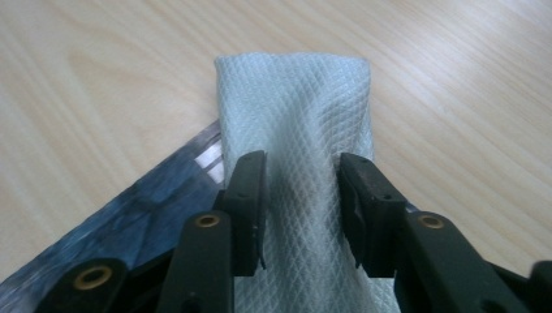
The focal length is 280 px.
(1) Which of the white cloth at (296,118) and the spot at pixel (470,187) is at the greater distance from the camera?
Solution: spot at pixel (470,187)
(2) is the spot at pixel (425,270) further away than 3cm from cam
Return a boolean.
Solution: true
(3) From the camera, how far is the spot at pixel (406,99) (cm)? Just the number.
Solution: 15.7
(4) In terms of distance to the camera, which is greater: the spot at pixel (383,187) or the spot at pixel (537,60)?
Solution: spot at pixel (537,60)
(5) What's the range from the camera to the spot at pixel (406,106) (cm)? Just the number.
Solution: 15.5
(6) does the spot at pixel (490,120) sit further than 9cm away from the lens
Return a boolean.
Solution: true
